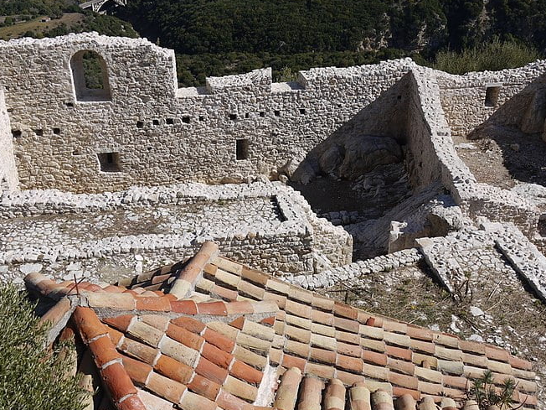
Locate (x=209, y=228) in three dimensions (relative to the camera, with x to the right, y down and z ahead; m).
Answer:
(-0.98, 0.37, 9.66)

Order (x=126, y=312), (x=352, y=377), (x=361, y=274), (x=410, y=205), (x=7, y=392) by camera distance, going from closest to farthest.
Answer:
(x=7, y=392)
(x=126, y=312)
(x=352, y=377)
(x=361, y=274)
(x=410, y=205)

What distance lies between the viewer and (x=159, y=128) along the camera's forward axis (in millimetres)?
14939

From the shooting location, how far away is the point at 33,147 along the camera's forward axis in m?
14.8

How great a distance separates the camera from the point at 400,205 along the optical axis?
527 inches

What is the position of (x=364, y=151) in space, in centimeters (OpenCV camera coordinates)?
(229, -133, 1535)

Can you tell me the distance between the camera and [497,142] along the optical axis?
15.2 meters

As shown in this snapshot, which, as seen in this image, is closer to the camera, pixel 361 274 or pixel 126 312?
pixel 126 312

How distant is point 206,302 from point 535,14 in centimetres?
4659

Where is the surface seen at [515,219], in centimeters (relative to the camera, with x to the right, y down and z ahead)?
(437, 26, 1092)

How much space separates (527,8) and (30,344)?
4824 cm

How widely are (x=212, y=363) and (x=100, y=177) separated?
1199 cm

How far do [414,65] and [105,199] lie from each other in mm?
8685

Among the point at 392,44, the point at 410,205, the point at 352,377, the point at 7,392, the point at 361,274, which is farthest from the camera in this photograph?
the point at 392,44

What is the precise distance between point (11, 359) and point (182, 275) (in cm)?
185

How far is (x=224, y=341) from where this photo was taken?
14.7 feet

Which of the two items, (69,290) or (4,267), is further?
(4,267)

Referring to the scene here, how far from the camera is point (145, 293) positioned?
4833mm

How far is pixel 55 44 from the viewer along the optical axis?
538 inches

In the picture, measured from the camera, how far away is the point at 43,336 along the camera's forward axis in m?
3.89

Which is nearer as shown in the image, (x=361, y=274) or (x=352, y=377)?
(x=352, y=377)

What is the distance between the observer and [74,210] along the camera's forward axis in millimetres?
10364

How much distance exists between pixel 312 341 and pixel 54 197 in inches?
264
